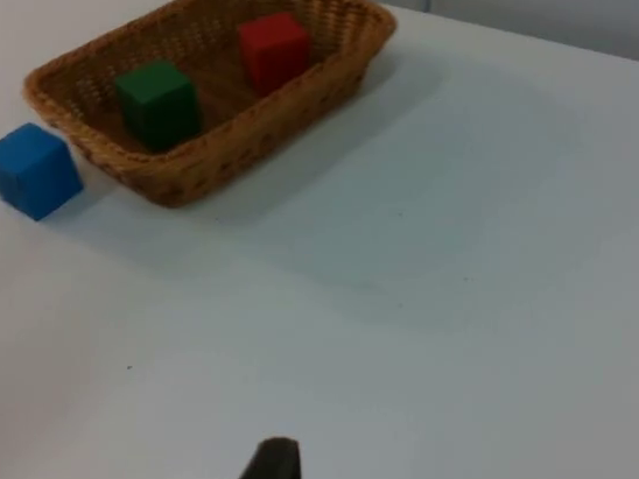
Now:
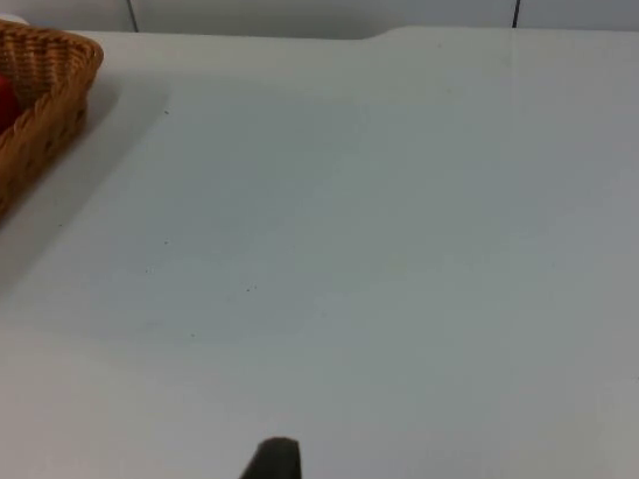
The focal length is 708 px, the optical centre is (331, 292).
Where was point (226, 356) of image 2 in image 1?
[431, 333]
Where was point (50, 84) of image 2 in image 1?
[340, 45]
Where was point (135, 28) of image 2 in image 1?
[428, 9]
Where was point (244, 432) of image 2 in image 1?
[429, 409]
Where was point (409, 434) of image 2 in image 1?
[597, 468]
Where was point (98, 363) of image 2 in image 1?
[315, 304]
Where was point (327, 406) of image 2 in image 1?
[517, 412]
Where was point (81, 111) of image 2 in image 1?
[359, 75]
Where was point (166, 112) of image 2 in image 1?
[436, 93]
